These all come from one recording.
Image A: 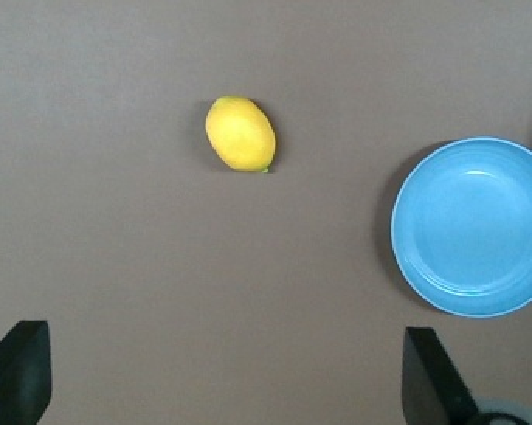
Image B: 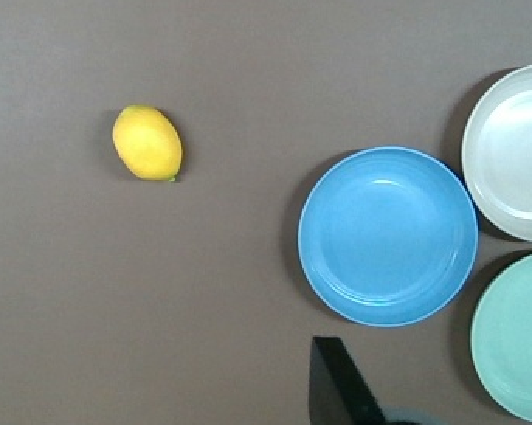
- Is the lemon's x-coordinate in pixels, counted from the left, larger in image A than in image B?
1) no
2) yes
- 2
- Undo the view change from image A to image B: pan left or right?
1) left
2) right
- 1
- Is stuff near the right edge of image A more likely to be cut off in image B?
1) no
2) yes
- 1
